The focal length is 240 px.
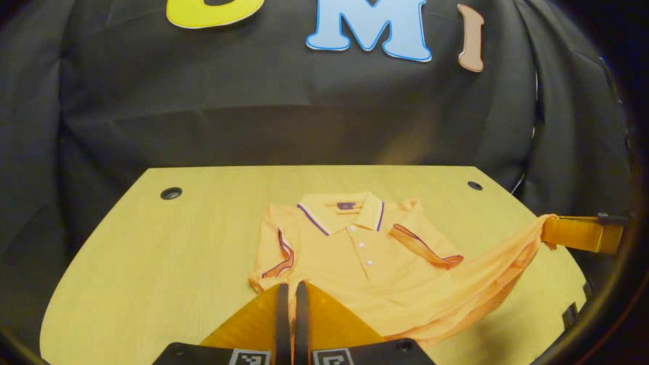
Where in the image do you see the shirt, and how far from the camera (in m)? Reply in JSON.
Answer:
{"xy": [363, 258], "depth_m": 0.366}

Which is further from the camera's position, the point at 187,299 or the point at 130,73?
the point at 130,73

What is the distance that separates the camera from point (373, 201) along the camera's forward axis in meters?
0.503

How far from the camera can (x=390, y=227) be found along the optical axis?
17.33 inches

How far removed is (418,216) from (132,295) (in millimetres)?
560

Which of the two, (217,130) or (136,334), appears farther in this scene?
(217,130)

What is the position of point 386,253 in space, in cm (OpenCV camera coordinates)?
(11.1, 13.9, 37.9)

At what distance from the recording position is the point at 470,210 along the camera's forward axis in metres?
0.516

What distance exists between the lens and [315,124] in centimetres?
62.1

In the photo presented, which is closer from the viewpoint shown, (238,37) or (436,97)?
(238,37)

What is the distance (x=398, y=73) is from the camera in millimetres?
570

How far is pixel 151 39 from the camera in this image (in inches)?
16.12

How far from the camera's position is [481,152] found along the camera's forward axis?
745 millimetres

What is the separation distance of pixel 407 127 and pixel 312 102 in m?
0.297

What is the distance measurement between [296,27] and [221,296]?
68.8cm

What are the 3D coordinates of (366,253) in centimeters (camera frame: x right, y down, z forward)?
(7.4, 13.6, 37.8)

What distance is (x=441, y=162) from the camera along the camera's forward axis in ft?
2.446

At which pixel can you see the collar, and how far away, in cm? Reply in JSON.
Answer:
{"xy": [337, 207], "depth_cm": 48.0}

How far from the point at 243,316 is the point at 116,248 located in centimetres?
40.4
